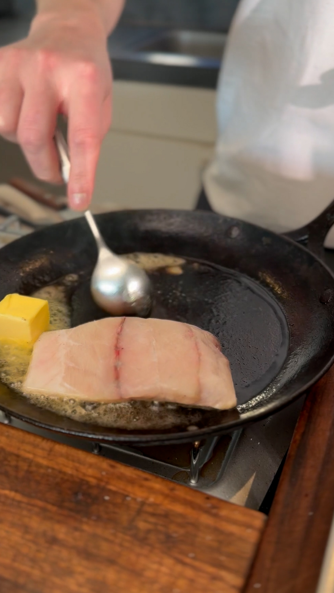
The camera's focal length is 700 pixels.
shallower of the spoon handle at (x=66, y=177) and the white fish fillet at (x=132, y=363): the white fish fillet
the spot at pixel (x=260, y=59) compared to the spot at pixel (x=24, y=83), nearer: the spot at pixel (x=24, y=83)
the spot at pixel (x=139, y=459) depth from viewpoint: 462 millimetres
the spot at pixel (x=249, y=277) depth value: 580 millimetres
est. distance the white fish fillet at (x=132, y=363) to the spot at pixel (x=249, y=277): 160 millimetres
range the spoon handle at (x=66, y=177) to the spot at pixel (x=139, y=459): 231 millimetres
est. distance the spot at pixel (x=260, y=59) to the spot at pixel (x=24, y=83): 235 millimetres
